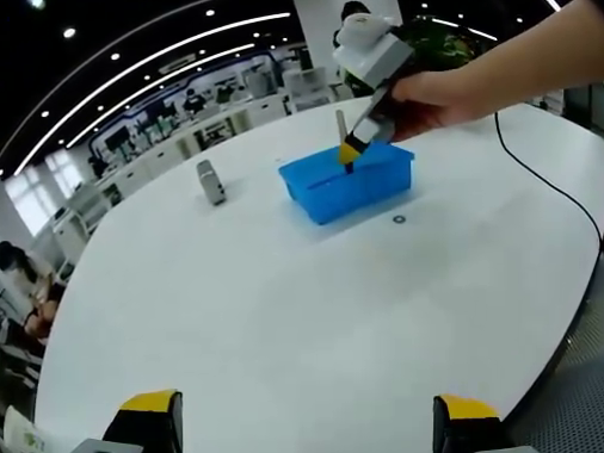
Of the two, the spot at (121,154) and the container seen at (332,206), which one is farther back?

spot at (121,154)

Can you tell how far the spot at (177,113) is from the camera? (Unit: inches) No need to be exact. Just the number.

175

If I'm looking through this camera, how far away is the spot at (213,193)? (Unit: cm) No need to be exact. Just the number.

44

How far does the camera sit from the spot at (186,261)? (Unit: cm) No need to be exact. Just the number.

34

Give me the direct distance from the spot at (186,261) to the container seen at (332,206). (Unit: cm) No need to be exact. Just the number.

22

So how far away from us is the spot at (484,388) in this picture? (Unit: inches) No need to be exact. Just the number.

5

